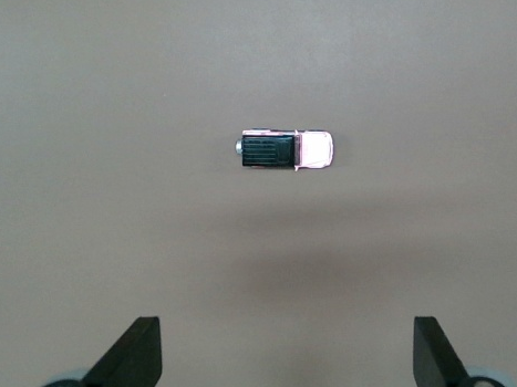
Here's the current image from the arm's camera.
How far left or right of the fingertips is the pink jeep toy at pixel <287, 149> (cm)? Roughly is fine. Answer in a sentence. Laterally, the pink jeep toy at pixel <287, 149> lies away from the gripper tips by 3 cm to the left.
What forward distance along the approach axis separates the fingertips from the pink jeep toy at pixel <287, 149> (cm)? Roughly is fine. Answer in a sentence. The gripper's remaining advance to be level with the pink jeep toy at pixel <287, 149> is 42 cm.
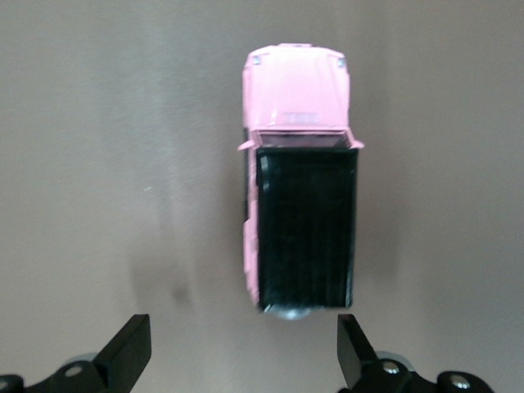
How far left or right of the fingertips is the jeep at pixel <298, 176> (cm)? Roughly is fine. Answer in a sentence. Laterally, the jeep at pixel <298, 176> lies away from the gripper tips by 2 cm to the right.
